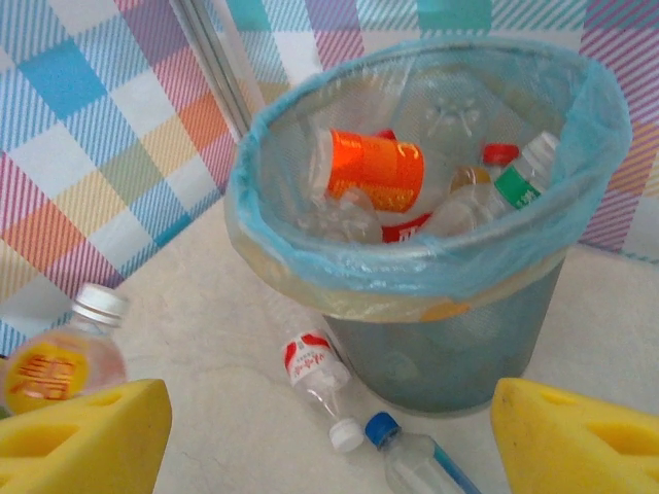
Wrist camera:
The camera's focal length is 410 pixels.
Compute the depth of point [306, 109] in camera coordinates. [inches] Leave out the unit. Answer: 14.9
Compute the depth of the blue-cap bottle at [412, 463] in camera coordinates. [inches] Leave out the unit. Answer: 14.3
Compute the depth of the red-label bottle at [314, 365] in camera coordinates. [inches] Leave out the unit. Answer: 16.7
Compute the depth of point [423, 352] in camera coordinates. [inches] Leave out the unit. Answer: 12.5
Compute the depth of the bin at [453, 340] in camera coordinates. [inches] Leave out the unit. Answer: 11.8
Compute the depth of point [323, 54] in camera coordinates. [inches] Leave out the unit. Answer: 23.6
